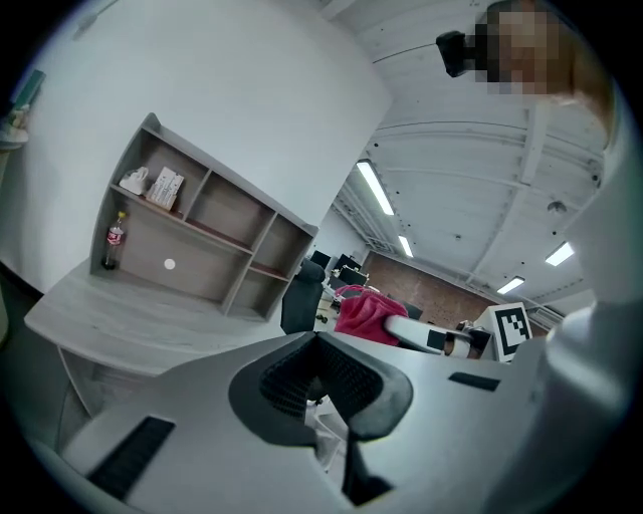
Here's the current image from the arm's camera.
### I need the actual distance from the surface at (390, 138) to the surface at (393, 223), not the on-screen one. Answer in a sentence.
The distance is about 2.18 m.

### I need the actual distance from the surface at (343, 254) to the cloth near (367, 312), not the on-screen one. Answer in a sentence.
The distance is about 4.83 m.

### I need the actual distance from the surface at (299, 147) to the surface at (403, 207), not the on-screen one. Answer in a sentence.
The distance is about 2.82 m.

